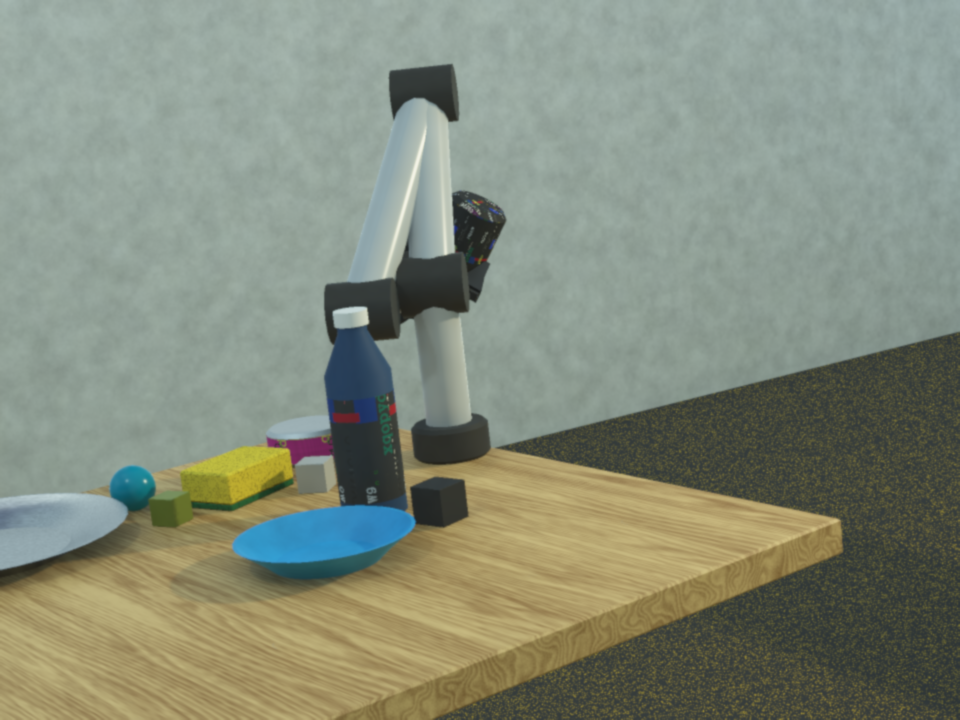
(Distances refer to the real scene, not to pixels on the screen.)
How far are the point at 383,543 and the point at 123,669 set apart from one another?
0.28m

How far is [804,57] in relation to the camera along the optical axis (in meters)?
5.25

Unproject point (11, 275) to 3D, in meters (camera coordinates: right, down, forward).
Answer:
(-1.112, -0.201, 4.126)

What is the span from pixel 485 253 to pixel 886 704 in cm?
132.4

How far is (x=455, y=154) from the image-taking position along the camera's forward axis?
184.60 inches

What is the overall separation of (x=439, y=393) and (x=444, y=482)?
0.680ft

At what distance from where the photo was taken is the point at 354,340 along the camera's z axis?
4.974 feet

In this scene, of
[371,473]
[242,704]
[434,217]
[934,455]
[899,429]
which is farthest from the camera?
[899,429]

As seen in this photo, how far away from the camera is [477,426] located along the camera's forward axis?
5.573ft

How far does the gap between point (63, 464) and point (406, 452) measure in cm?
265.9

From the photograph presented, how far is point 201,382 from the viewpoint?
4398mm

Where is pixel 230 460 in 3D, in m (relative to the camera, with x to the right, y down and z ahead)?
(-0.238, 0.096, 1.657)

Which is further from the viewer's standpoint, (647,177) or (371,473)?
(647,177)

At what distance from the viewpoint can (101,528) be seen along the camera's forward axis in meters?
1.55

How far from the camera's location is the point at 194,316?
4368 millimetres

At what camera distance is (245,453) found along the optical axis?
1.68m

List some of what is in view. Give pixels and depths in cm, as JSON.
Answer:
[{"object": "plate", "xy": [324, 540], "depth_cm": 147.1}, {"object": "block", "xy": [170, 509], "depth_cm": 157.6}]

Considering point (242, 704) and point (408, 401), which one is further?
point (408, 401)
